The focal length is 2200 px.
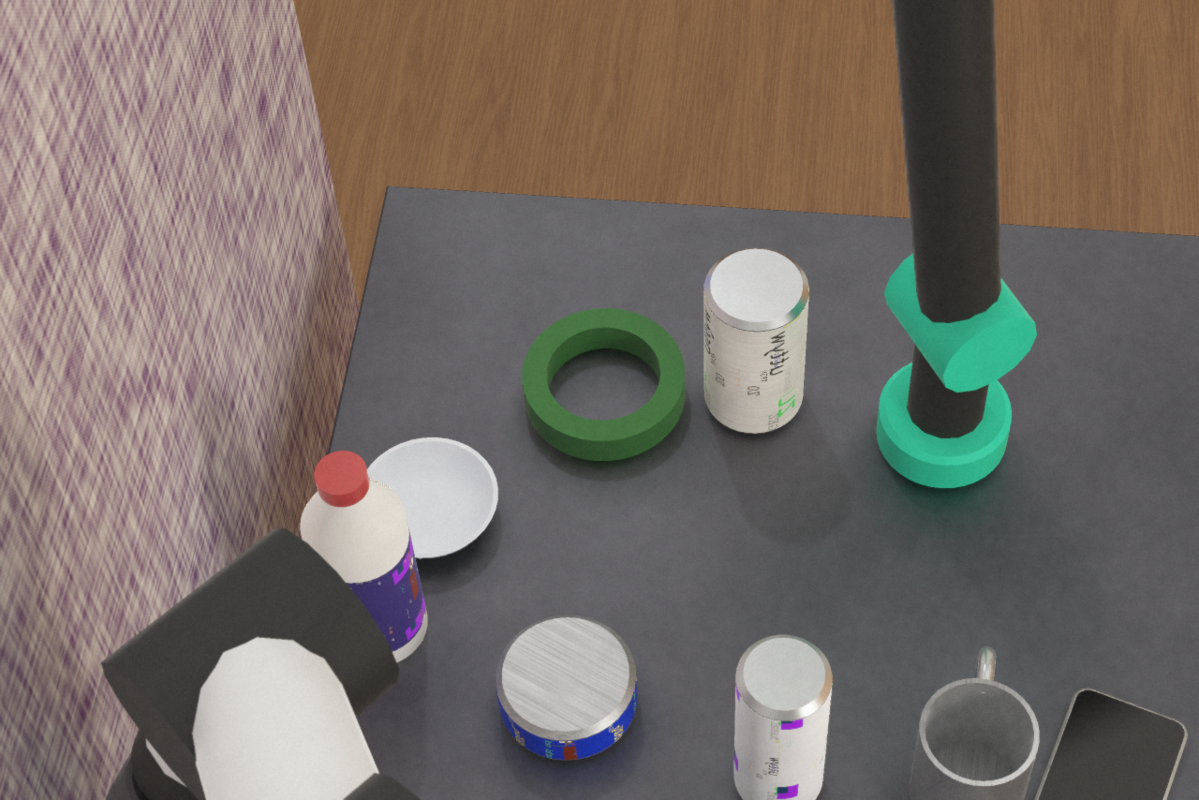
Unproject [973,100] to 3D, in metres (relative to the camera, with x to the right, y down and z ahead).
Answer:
(0.193, -0.154, 1.136)

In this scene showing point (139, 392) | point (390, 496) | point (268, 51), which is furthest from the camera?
point (268, 51)

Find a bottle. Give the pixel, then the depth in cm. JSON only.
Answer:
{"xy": [368, 546], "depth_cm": 127.1}

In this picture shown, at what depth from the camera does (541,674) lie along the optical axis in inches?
52.27

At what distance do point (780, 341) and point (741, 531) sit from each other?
130 mm

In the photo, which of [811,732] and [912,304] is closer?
[811,732]

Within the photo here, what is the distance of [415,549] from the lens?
1.414 m

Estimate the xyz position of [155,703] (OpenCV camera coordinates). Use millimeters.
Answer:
(-182, 125, 905)

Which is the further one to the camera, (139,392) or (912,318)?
(912,318)

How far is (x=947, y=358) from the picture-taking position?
1.310 metres

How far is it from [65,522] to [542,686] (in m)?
0.345

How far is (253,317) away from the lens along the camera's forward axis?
1.425m

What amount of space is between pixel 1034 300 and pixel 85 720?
71.7 cm

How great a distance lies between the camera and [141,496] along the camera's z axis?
1215 mm

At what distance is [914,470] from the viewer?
142.2 centimetres

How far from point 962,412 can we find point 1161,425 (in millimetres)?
156

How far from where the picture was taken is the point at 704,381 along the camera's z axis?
1.459 metres

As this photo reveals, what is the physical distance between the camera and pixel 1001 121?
2.636 m
